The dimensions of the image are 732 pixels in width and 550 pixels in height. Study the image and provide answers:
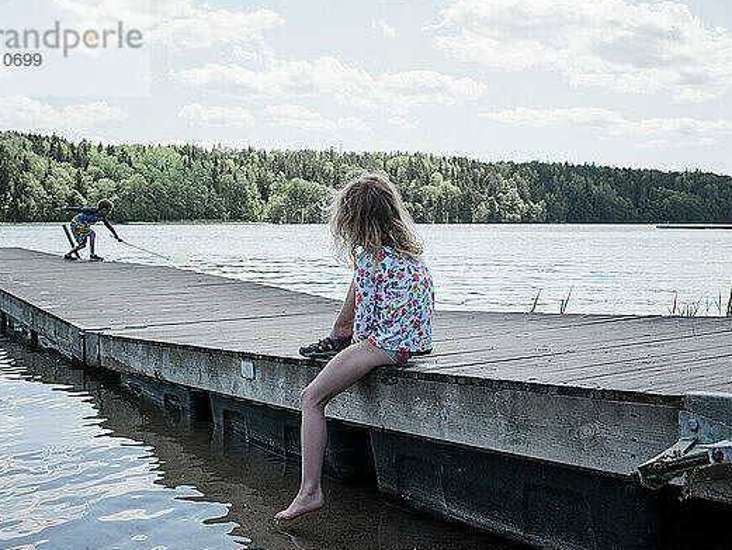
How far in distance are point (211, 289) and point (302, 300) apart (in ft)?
7.21

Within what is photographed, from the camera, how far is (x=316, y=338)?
20.2 ft

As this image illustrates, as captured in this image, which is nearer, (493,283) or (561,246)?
(493,283)

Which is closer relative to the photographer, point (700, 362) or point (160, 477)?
point (700, 362)

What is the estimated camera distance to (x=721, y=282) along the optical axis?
27516 mm

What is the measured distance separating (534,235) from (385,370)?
7411 centimetres

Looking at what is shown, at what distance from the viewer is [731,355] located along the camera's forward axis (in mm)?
4447

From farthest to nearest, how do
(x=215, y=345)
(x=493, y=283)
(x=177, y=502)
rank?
(x=493, y=283)
(x=215, y=345)
(x=177, y=502)

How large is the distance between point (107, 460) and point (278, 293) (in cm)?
475

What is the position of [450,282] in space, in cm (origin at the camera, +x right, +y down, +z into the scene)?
(250, 21, 2649)

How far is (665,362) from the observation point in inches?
167

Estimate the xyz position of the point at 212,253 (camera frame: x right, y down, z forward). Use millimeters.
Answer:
(-7381, -1015, 42885)

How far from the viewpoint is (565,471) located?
12.6 ft

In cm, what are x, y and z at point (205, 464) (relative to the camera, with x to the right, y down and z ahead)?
(-105, 125, 586)

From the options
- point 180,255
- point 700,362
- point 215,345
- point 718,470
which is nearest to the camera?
point 718,470

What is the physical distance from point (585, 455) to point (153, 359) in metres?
3.97

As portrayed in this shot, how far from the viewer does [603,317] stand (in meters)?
6.69

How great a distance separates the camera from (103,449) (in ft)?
20.4

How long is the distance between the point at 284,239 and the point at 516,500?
196ft

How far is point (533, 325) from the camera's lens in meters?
6.33

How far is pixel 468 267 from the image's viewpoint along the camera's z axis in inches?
1319

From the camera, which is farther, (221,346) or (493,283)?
(493,283)

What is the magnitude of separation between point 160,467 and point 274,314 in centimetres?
258
